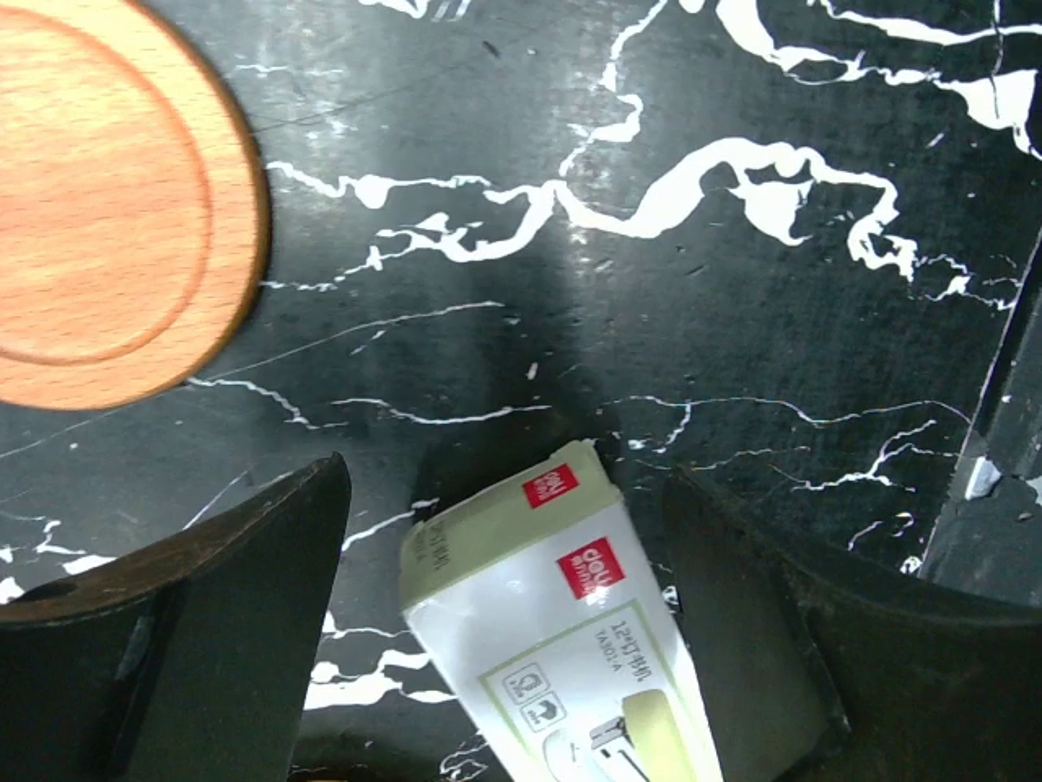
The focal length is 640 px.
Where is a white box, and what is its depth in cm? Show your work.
Position in the image: (533, 603)
Edge pixels: (456, 693), (663, 605)
Size in the image = √((663 - 456)² + (693 - 605)²) = 225 px
True size ≈ 5.1 cm
Distance from the camera = focal length × true size / size in the image = 640 × 5.1 / 225 = 14.5 cm
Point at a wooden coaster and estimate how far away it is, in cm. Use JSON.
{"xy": [135, 196], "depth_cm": 13.1}
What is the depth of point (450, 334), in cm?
15.6
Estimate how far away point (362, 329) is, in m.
0.153
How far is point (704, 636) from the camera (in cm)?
11.5
